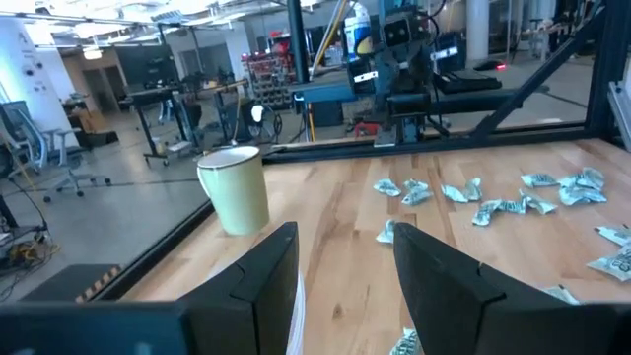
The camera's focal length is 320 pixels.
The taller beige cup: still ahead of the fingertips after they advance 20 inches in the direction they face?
No

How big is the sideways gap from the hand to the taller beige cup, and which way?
Left: 4.3 inches

